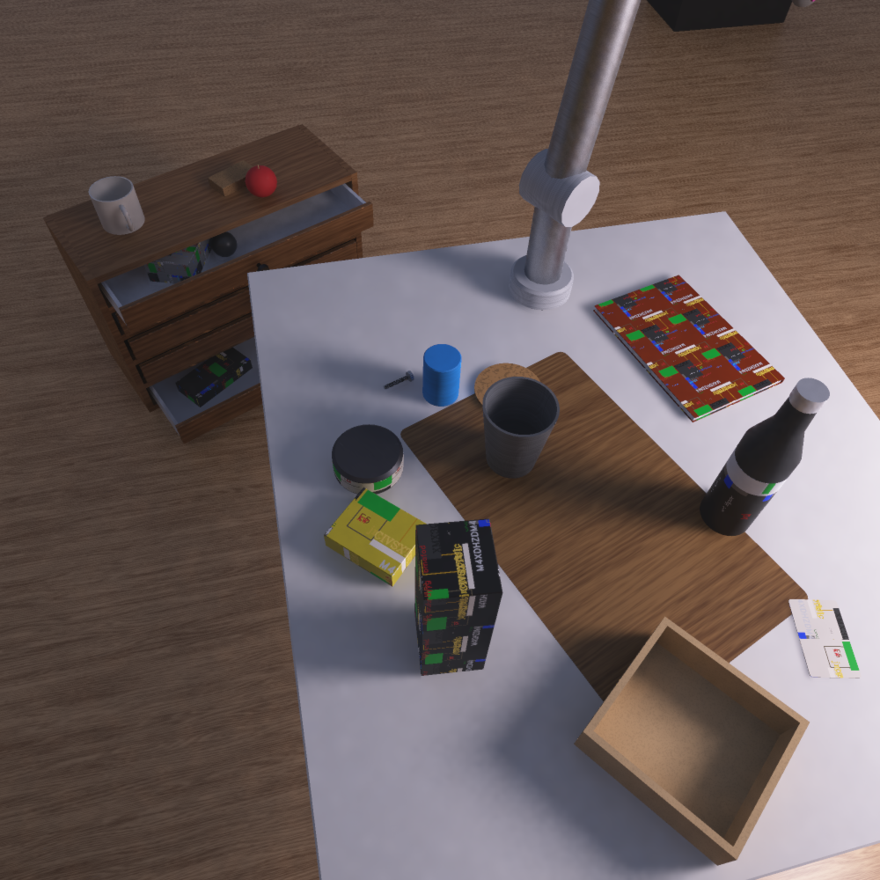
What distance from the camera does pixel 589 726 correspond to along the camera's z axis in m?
0.662

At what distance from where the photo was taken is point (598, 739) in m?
0.656

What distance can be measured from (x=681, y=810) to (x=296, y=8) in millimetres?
3437

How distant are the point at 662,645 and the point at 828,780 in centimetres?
18.9

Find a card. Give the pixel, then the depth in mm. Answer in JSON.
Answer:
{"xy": [824, 639], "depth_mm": 768}

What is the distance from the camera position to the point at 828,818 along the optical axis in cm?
66.7

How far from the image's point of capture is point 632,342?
3.289ft

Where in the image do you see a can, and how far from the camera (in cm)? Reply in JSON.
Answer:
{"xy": [368, 458], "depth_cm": 84.3}

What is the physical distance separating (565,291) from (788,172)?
1970mm

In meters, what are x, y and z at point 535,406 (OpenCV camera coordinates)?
(0.114, -0.040, 0.853)

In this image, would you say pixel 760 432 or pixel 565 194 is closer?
pixel 760 432

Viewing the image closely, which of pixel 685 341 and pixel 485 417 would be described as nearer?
pixel 485 417

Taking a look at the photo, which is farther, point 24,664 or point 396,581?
point 24,664

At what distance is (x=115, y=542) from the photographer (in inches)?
63.10

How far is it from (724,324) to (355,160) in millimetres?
1798

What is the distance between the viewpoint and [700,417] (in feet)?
3.084

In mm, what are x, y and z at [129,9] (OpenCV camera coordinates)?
(-1328, -1844, 3068)

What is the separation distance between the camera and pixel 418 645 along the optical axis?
2.422ft

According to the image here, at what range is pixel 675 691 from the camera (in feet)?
2.389
